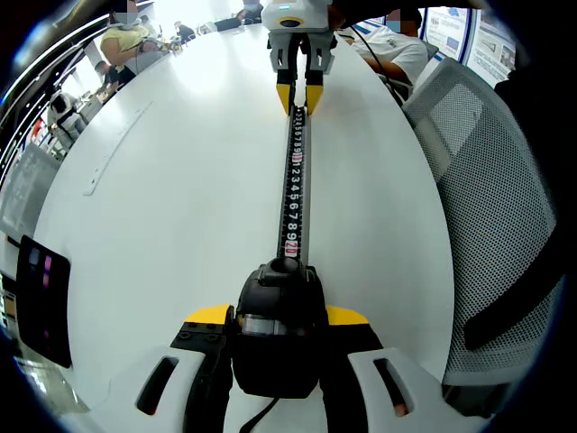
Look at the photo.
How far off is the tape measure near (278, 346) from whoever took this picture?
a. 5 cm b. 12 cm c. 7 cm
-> c
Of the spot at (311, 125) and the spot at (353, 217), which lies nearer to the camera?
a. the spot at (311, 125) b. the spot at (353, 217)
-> b
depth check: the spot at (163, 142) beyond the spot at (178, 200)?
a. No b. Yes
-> b
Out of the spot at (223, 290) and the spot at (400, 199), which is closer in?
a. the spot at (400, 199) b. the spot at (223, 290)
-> b
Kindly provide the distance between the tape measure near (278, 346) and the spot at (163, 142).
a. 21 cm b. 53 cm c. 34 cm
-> c
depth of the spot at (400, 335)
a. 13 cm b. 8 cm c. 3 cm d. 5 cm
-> a
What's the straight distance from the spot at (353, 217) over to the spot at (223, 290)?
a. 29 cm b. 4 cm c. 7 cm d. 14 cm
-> d
